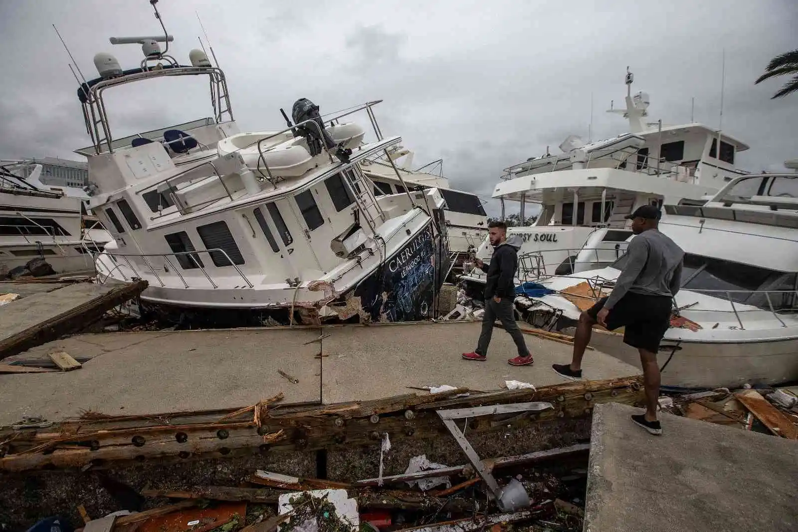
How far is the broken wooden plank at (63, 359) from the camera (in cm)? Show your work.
Endpoints: (51, 352), (75, 369)
Actual size ≈ 30.3 cm
Apparent size = √((75 - 51)² + (369 - 352)²) = 29 px
Focal length ≈ 370 px
Distance from the camera = focal length · actual size / apparent size = 370 · 30.3 / 29 = 386.6 cm
